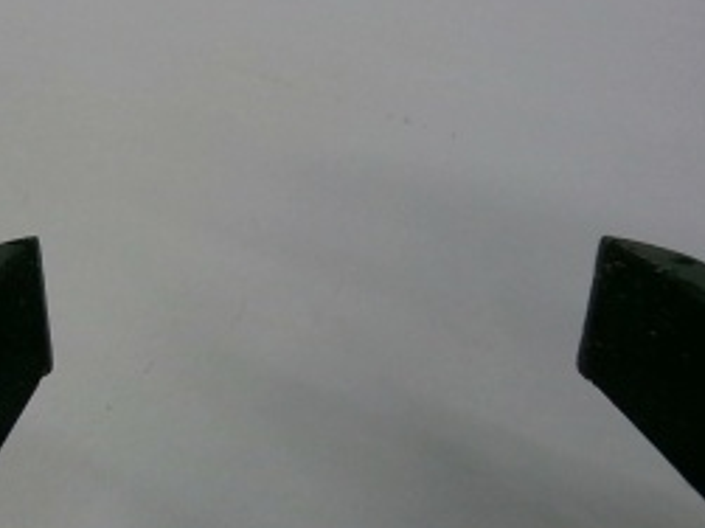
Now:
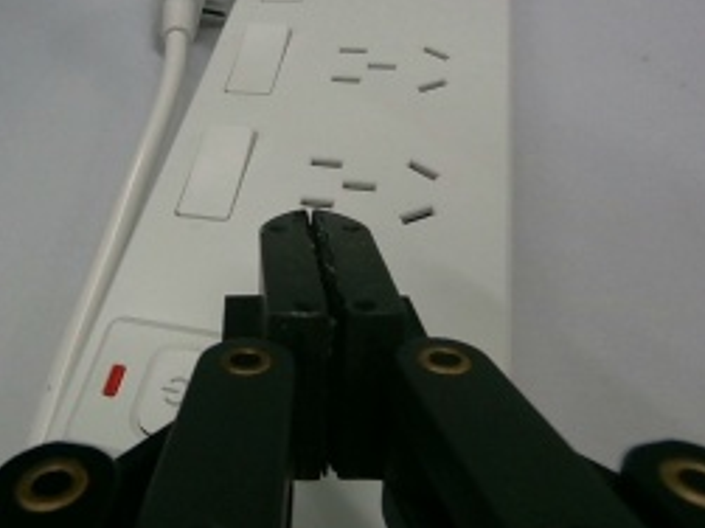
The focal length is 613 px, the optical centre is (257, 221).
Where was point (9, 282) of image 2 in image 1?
out of view
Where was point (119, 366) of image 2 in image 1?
out of view
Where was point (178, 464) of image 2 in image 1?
on the gripper
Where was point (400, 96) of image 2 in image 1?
out of view
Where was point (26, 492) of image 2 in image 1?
on the gripper
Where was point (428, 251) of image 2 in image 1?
out of view
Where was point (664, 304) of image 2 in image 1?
out of view
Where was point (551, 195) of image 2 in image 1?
out of view
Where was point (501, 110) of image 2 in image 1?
out of view
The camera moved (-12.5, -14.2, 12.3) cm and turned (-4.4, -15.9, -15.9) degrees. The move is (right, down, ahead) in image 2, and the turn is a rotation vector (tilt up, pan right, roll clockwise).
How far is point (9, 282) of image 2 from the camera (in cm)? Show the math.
Match in image 1: out of view, so can't triangulate
Estimated depth ~ 17.2 cm
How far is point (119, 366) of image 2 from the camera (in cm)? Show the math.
Match in image 1: out of view, so can't triangulate
Estimated depth ~ 12.2 cm
